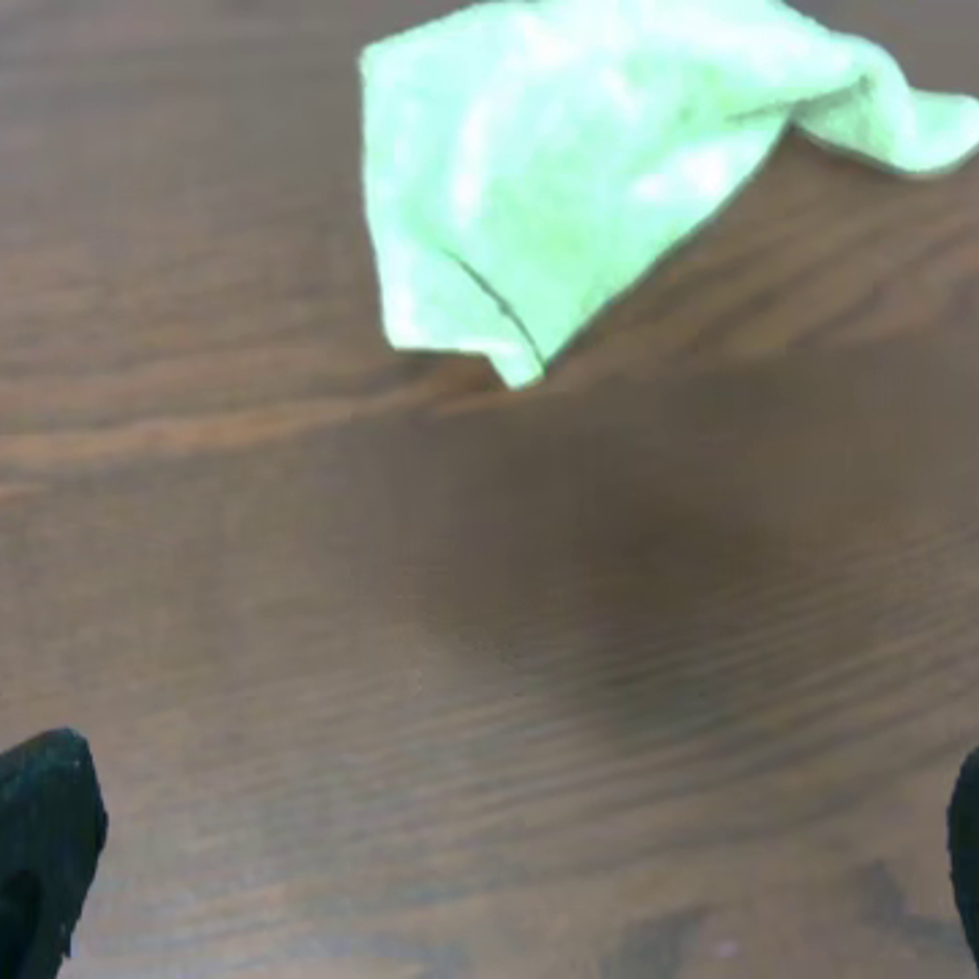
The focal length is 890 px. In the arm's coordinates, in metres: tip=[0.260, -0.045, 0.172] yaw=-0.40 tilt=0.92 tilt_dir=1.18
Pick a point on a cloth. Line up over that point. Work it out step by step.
Cloth: at (580, 164)
Going straight down, the gripper lands at: (525, 904)
Gap right in the picture ≈ 0.020 m
Gap up in the picture ≈ 0.251 m
Picture right, in the arm's axes = (cos(yaw), sin(yaw)) = (cos(-0.40), sin(-0.40)) = (0.921, -0.389)
Picture up, in the arm's axes = (-sin(yaw), cos(yaw)) = (0.389, 0.921)
Move = gap right × picture right + gap up × picture up = 0.020 × (0.921, -0.389) + 0.251 × (0.389, 0.921) = (0.116, 0.223) m
New position = tip + move = (0.260, -0.045) + (0.116, 0.223) = (0.376, 0.178) m
Distance to move = √(0.116² + 0.223²) = 0.251 m
Already lined up (within 0.02 m)? 0.251 ≥ 0.02, so no
